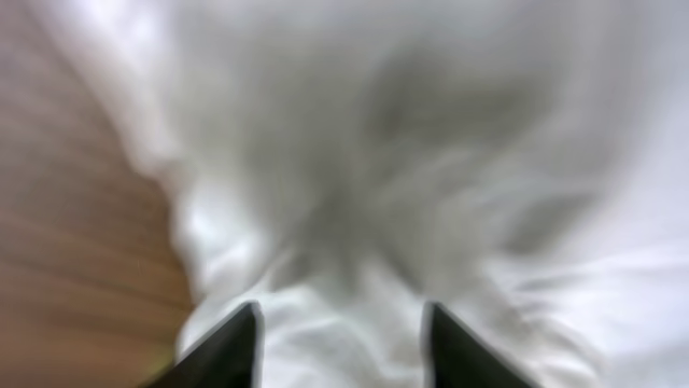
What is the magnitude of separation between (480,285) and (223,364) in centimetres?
9.4

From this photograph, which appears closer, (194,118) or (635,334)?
(194,118)

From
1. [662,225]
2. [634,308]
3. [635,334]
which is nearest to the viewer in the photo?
[662,225]

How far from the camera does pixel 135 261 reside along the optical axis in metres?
0.10

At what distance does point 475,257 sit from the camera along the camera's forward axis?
115mm

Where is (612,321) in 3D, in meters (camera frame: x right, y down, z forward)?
(0.127, 0.060, 0.165)

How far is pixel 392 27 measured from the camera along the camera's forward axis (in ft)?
0.21

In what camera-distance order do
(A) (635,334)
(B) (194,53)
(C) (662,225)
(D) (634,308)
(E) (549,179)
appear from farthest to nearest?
(A) (635,334)
(D) (634,308)
(C) (662,225)
(E) (549,179)
(B) (194,53)

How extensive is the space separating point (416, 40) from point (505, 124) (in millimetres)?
32

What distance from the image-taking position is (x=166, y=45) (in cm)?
6.0

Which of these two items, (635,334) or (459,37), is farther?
(635,334)

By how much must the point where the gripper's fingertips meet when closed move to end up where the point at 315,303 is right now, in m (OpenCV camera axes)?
(-0.009, 0.002, 0.020)

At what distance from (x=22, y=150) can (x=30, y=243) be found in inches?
1.15

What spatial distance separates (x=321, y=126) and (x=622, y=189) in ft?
0.30

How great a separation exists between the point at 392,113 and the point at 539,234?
0.228 ft

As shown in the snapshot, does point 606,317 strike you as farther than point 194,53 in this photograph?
Yes

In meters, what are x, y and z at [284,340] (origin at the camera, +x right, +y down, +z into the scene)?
(-0.021, 0.049, 0.118)

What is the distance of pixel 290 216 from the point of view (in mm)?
92

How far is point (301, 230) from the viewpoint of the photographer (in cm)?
9.7

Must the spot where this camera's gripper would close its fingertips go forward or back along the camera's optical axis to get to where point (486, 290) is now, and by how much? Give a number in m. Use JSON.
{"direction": "forward", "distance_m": 0.033}

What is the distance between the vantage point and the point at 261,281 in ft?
0.35

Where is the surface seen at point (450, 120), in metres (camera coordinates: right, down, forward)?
(0.024, -0.017, 0.079)

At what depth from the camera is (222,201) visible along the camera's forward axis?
8.4cm

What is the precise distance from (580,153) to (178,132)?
0.10 metres

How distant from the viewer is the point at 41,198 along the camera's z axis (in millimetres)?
78

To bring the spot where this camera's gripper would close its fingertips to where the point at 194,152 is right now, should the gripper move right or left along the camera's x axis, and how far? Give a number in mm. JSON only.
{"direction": "left", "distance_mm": 31}

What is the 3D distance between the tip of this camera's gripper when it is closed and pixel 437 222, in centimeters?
3.9
